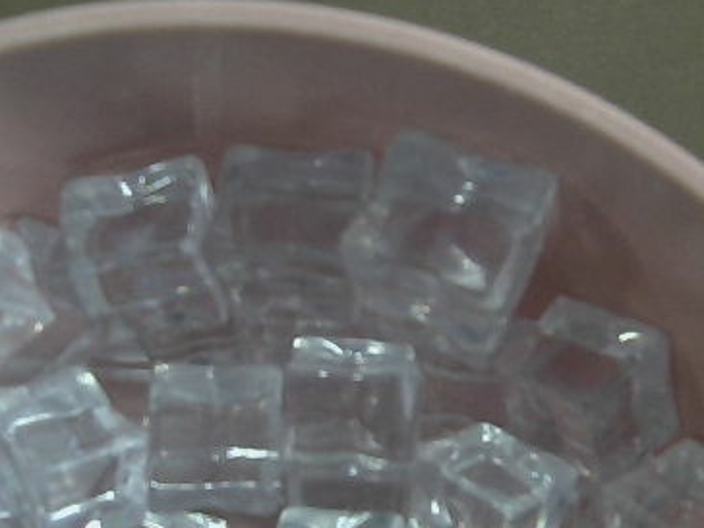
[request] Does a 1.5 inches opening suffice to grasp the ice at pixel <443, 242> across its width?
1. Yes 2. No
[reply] 1
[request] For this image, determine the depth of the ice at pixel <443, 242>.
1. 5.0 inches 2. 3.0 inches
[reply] 1
